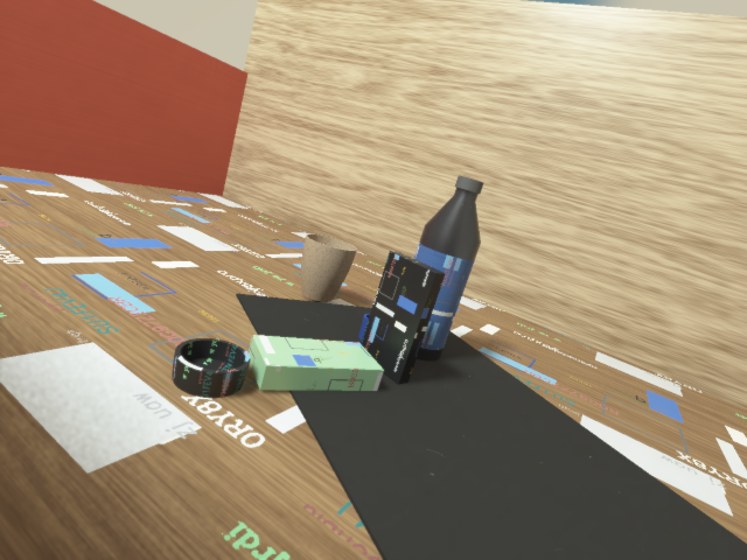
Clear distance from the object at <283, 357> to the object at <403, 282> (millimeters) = 19
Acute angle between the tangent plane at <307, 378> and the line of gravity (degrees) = 0
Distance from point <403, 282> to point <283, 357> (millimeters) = 139
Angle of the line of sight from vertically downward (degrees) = 77
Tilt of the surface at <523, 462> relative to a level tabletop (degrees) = 0
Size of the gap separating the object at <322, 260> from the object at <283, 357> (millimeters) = 167
